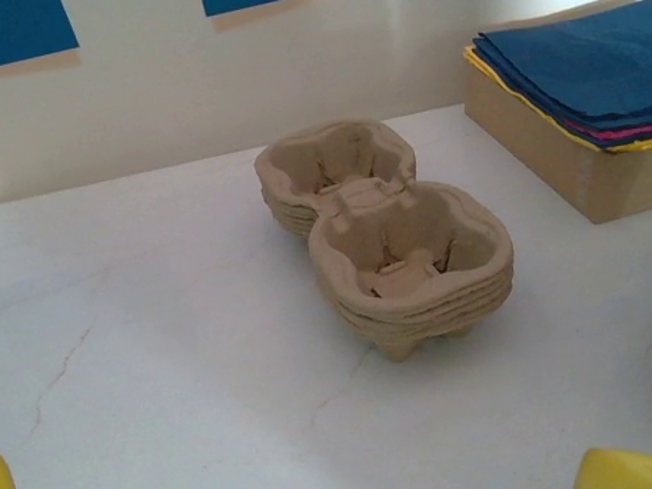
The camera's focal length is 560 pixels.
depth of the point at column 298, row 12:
0.542 metres
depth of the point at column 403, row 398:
0.326 metres
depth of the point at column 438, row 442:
0.301 metres
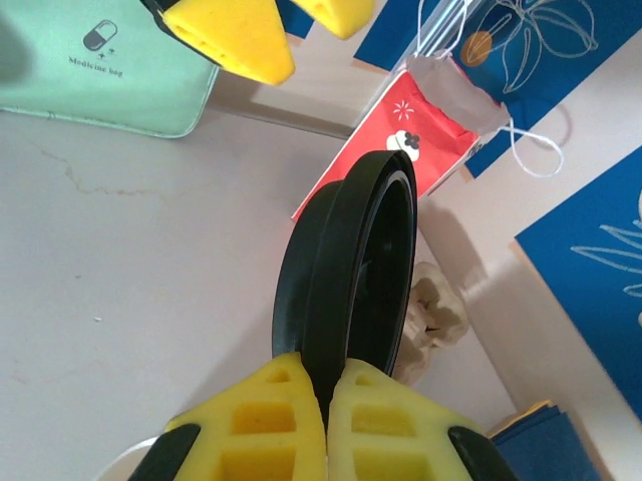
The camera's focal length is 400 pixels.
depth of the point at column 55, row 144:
0.455 metres
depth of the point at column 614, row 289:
0.511 metres
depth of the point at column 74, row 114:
0.473 metres
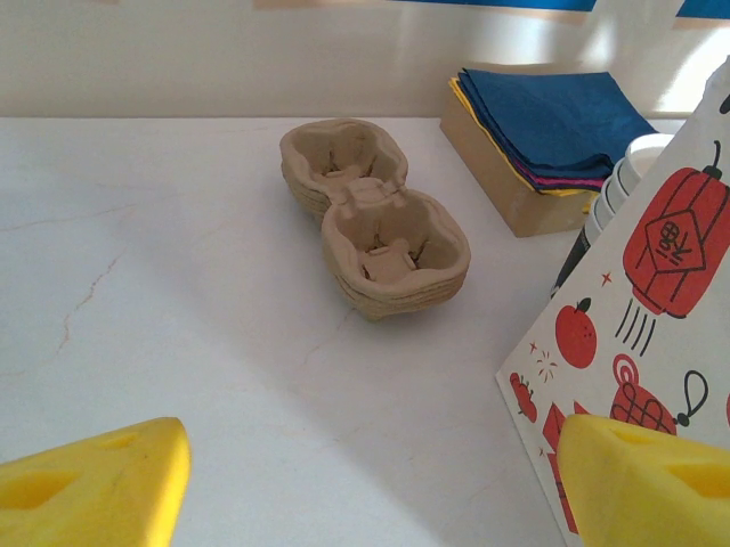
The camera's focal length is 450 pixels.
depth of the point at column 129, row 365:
0.325 metres
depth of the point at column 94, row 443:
0.079 metres
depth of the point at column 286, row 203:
0.454 metres
